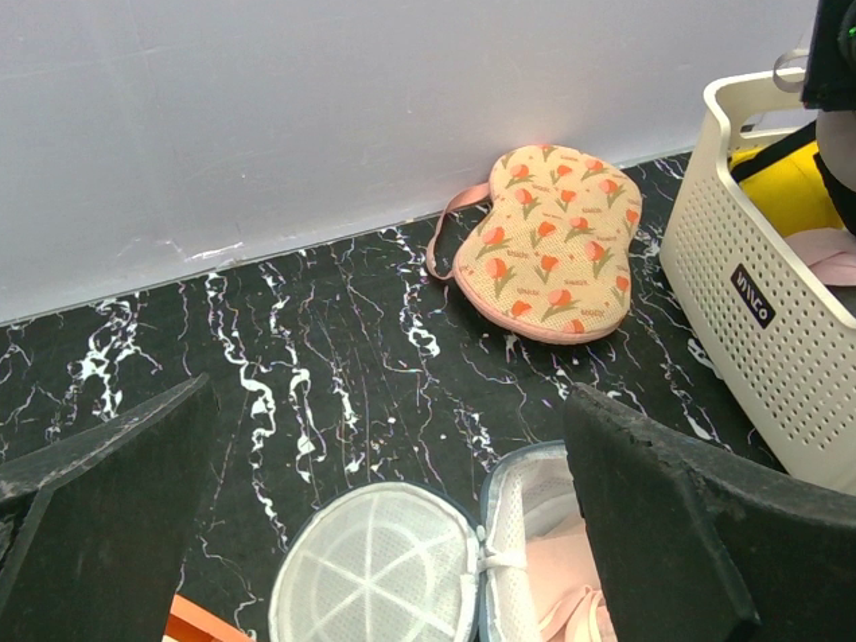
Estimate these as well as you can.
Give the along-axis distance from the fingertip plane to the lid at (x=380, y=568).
0.046 m
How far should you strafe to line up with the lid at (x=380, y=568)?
0.008 m left
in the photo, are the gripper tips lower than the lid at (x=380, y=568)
no
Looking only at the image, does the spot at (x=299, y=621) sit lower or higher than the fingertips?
lower
